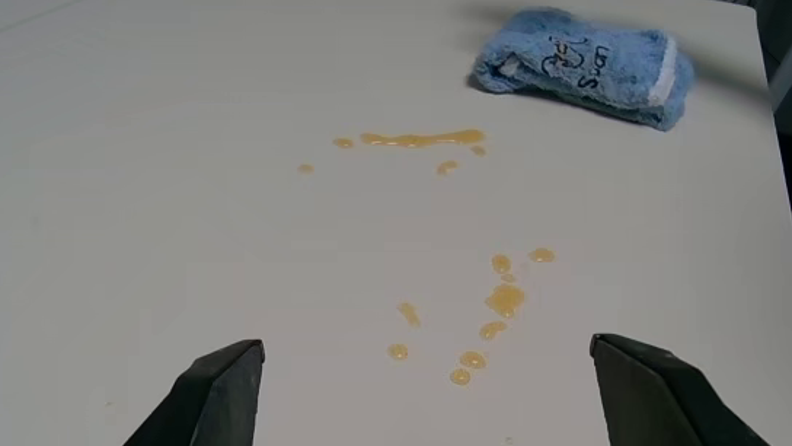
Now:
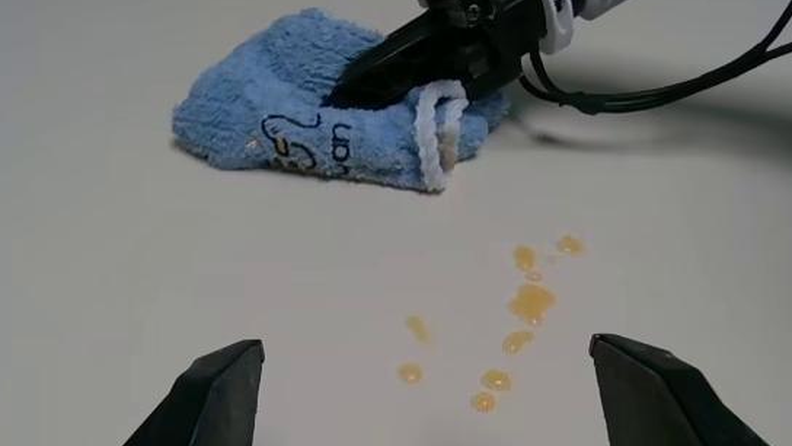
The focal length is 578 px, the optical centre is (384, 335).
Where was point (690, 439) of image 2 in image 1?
on the gripper
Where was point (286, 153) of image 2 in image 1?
moved
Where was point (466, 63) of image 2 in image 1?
moved
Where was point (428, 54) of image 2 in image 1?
moved
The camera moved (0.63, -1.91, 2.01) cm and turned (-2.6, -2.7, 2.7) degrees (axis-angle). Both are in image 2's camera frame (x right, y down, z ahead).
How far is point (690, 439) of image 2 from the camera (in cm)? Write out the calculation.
Match in image 1: it moves with the camera, so can't triangulate
Depth ≈ 8.5 cm
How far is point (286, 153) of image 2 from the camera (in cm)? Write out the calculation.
Match in image 1: it moved, so can't triangulate
Depth ≈ 29.8 cm
